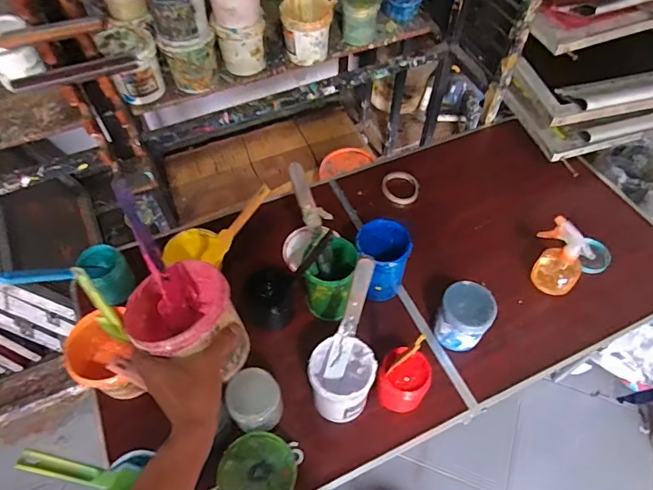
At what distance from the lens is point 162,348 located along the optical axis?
518 mm

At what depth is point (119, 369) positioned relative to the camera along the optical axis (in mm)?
677

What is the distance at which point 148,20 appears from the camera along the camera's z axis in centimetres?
108.0

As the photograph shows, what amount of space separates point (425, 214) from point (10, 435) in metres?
1.370

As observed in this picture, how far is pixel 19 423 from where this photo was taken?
1364 millimetres

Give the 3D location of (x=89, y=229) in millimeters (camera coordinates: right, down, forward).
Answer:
(-876, -57, 1670)

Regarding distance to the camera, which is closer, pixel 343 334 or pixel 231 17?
pixel 343 334

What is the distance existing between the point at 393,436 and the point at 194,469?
0.414 metres

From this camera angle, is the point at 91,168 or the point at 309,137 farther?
the point at 309,137

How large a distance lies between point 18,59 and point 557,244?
1.271m

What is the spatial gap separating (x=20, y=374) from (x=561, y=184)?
5.224 ft

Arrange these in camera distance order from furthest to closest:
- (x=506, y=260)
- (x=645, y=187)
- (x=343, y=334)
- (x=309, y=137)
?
1. (x=309, y=137)
2. (x=645, y=187)
3. (x=506, y=260)
4. (x=343, y=334)

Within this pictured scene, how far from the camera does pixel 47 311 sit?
3.949 feet

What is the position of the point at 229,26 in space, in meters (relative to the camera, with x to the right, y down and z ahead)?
(-0.219, -0.496, 1.026)

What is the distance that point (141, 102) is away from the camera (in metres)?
1.100

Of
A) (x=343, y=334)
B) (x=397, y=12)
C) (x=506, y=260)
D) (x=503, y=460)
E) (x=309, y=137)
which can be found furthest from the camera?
(x=309, y=137)

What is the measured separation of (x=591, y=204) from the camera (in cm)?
101.6

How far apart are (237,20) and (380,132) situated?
987mm

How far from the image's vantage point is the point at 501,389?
2.688 feet

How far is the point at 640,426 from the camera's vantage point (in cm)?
141.4

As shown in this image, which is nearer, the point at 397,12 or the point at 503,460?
the point at 397,12

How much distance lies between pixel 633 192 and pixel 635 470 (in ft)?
2.970

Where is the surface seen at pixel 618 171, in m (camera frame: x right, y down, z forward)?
(1.046, -0.263, 1.619)
